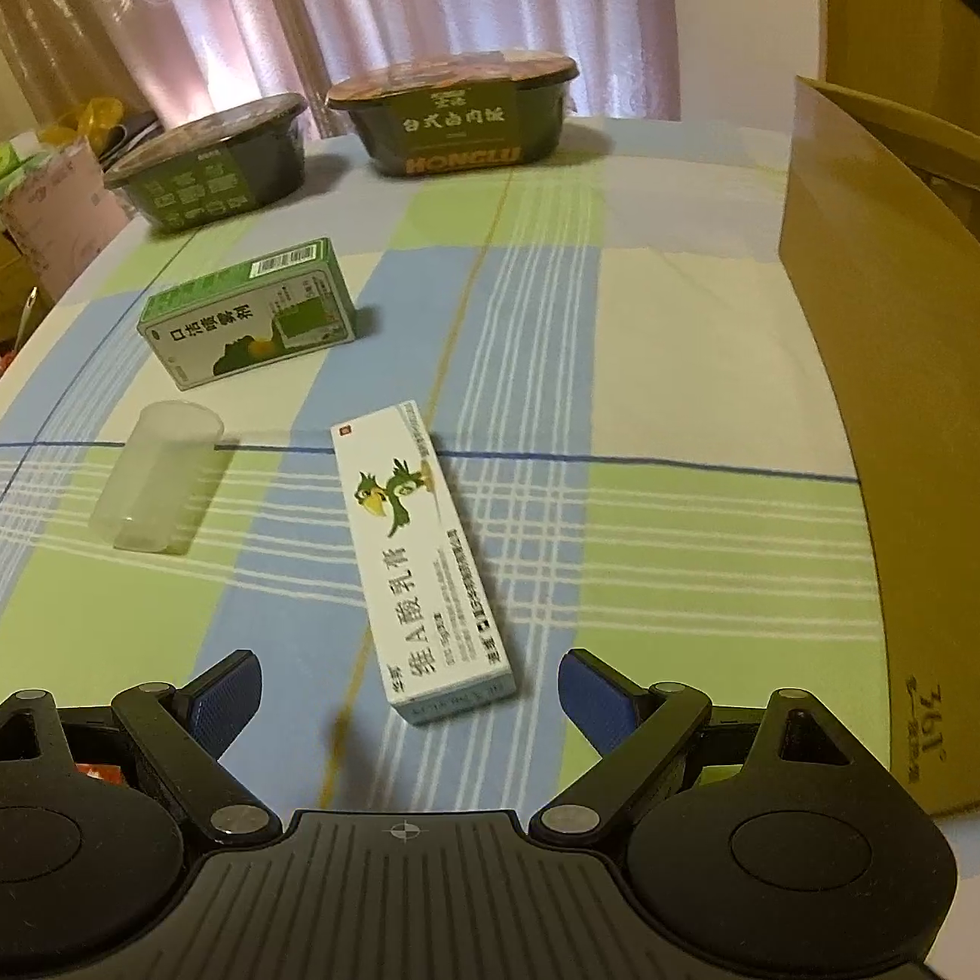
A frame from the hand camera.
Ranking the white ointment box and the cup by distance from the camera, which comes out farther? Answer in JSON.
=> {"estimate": "cup"}
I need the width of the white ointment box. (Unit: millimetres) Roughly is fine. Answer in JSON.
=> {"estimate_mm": 39}
